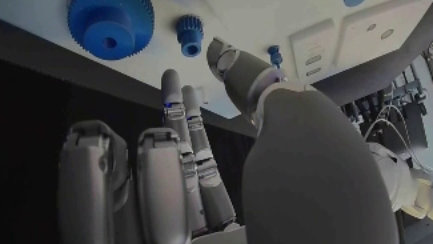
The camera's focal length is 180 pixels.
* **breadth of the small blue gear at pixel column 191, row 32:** 1.9 centimetres
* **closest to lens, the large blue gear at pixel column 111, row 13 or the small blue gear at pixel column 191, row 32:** The large blue gear
